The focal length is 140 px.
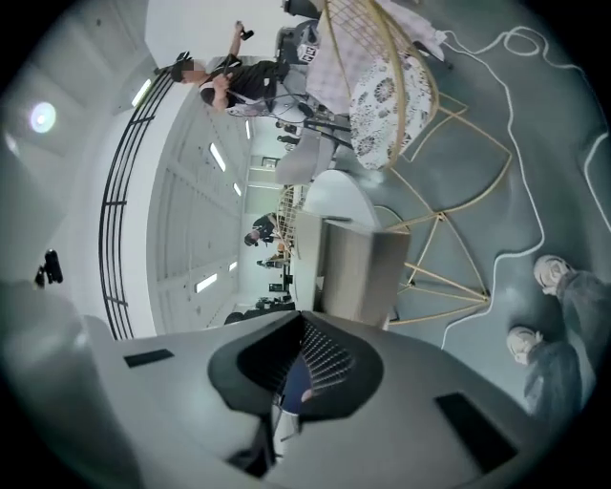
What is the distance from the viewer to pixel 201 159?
105.75 inches

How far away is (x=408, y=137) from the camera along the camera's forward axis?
0.790 feet

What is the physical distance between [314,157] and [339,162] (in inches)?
41.27

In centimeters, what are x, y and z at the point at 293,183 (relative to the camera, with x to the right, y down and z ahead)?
(-7.5, -42.5, 102.9)

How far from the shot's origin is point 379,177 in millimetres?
1016

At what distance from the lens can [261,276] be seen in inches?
212.58

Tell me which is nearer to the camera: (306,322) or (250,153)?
(306,322)

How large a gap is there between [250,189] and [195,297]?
167.18 inches

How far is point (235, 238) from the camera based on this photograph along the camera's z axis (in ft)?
17.645

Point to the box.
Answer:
[358,277]

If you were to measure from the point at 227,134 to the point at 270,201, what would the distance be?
2862 mm

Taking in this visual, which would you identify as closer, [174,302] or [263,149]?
[174,302]

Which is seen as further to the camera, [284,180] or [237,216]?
[237,216]

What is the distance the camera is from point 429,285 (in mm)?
581

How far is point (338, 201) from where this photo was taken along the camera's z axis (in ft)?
0.780

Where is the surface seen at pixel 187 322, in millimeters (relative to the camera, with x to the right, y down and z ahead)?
(-2541, 1786, 2403)

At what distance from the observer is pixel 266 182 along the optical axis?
5.341 meters

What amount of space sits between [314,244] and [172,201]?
2.983m
